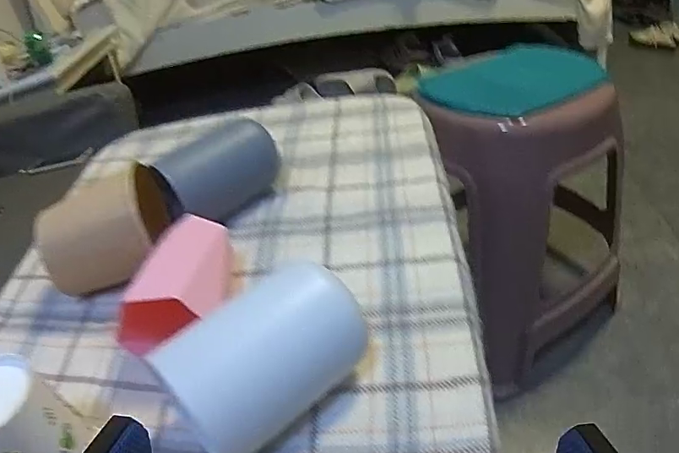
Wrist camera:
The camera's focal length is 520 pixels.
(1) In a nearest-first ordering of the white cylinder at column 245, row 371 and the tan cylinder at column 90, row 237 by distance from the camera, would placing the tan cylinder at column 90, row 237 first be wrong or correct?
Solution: Wrong.
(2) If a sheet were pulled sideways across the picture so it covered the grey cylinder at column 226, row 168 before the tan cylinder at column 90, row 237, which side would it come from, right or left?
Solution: Right.
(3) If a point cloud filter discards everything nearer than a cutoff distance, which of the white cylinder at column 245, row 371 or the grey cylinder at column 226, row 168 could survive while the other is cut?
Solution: The grey cylinder.
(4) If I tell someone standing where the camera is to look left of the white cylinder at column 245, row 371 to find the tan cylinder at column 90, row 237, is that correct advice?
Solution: Yes.
